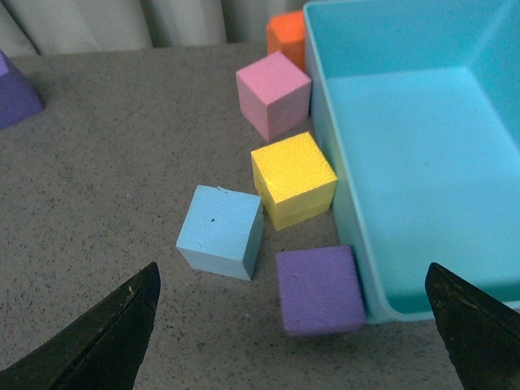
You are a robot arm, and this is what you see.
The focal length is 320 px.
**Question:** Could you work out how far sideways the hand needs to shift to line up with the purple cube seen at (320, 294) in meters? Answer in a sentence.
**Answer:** The side-to-side move that centers the gripper on the purple cube seen at (320, 294) is 0.034 meters right.

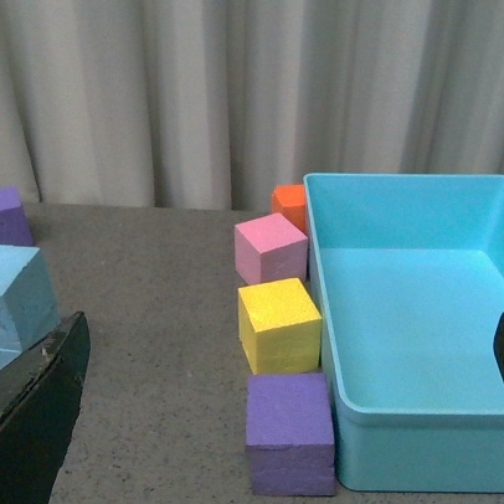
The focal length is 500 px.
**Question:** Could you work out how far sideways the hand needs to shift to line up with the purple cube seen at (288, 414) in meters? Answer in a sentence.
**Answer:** The side-to-side move that centers the gripper on the purple cube seen at (288, 414) is 0.023 meters right.

